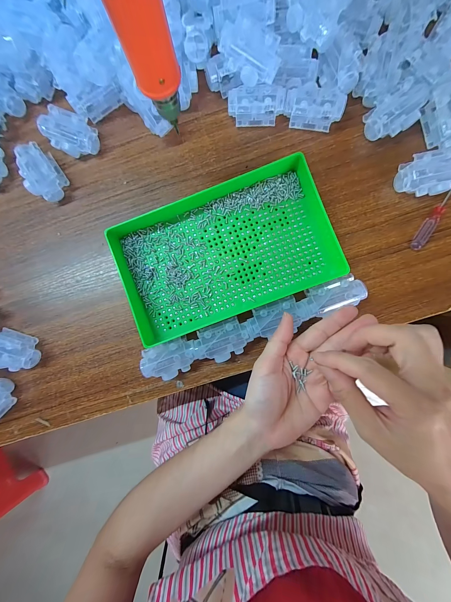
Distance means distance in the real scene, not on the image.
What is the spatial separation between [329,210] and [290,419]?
0.825 feet

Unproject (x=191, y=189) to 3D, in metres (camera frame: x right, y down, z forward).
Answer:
(-0.045, -0.148, 0.300)

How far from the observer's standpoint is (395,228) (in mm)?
283

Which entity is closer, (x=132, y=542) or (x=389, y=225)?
(x=132, y=542)

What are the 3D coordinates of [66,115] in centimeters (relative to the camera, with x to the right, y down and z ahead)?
(-19.7, -23.0, 28.0)

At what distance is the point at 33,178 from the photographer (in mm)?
279

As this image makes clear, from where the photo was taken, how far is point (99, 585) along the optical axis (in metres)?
0.222

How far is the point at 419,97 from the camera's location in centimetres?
26.1

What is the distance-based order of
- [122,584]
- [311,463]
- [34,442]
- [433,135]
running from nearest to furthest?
[122,584] < [433,135] < [311,463] < [34,442]

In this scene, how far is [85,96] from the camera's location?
0.918ft

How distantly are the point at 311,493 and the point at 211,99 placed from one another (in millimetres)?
548

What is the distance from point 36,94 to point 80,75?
0.087 m

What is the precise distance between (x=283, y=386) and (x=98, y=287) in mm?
260

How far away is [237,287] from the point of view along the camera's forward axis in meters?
0.280

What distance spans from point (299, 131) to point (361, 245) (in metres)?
0.169

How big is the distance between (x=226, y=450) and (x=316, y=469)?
190mm

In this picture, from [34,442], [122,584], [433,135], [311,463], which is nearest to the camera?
[122,584]

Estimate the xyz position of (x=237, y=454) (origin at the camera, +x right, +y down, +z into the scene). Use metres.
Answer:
(0.012, 0.151, 0.223)

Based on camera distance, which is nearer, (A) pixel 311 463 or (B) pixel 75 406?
(B) pixel 75 406

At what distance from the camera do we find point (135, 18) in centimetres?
13.3

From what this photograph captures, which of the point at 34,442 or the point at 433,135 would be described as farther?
the point at 34,442

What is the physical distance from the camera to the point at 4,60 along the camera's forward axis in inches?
10.53

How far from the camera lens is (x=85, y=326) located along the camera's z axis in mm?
299
